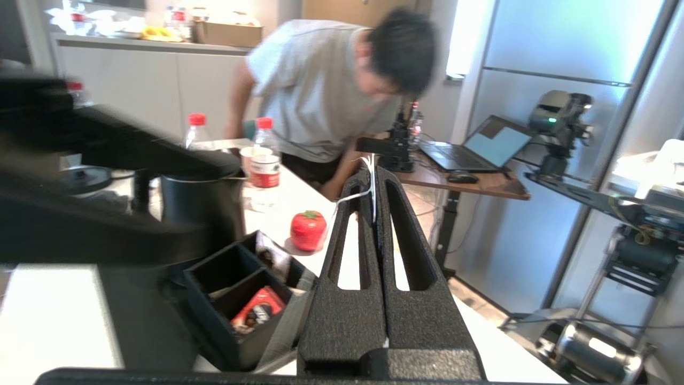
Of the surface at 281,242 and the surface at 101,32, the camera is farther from the surface at 101,32.
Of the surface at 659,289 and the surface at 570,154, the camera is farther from the surface at 570,154.
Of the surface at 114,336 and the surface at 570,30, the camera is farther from the surface at 570,30.
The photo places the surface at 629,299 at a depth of 107 centimeters.
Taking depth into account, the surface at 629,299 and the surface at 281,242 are 111 centimeters apart.
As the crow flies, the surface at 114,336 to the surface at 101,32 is 215 centimeters.
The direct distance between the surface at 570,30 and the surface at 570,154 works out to 55 centimeters.
